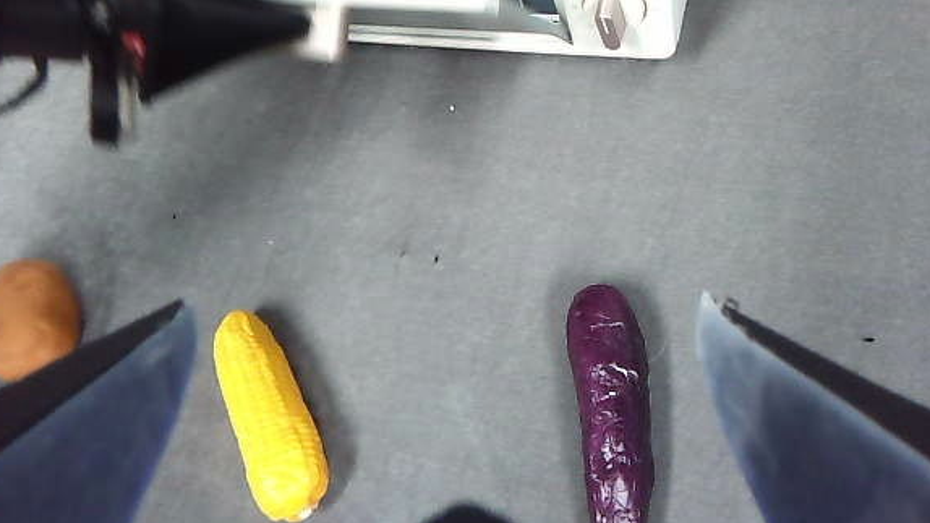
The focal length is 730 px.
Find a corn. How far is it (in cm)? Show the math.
Location: (269, 416)
Edges: (242, 311), (301, 520)
Size in pixels = √((301 − 242)² + (520 − 311)²) = 217 px
True size ≈ 12.9 cm
Distance = focal length × true size ÷ size in pixels = 730 × 12.9 ÷ 217 = 43.4 cm
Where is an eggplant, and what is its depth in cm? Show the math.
Location: (613, 426)
Edges: (582, 430), (651, 421)
Size in pixels = √((651 − 582)² + (430 − 421)²) = 70 px
True size ≈ 3.6 cm
Distance = focal length × true size ÷ size in pixels = 730 × 3.6 ÷ 70 = 37.5 cm
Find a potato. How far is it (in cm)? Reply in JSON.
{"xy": [28, 318], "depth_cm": 48.4}
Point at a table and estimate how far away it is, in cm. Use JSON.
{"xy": [460, 198], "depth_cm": 48.7}
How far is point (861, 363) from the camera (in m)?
0.378
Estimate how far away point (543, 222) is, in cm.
46.3
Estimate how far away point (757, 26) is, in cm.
48.0
